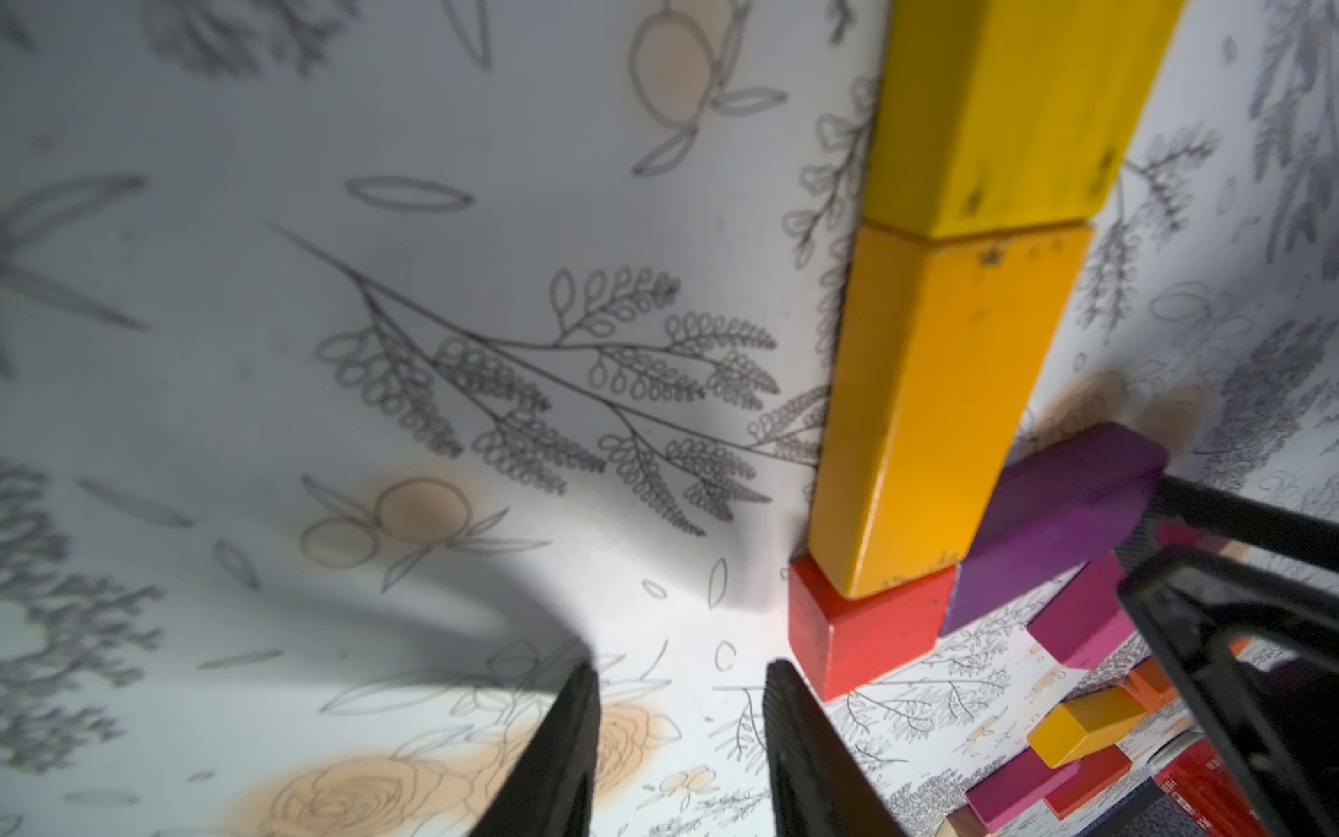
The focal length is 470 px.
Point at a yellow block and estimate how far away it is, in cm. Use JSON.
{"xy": [950, 315], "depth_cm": 6.1}
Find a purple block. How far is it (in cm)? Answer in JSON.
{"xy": [1071, 498], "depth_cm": 10.4}
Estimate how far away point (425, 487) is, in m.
0.063
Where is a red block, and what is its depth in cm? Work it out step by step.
Pixel: (853, 640)
Opposite edges: (788, 627), (937, 637)
Size in the image = √((937 − 788)² + (637 − 627)²) = 149 px
Physical size ≈ 3.3 cm
Distance from the camera = focal length × physical size / size in the image = 470 × 3.3 / 149 = 10.4 cm
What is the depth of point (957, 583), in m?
0.099
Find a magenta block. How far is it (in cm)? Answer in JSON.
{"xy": [1025, 780], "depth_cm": 25.0}
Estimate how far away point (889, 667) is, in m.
0.106
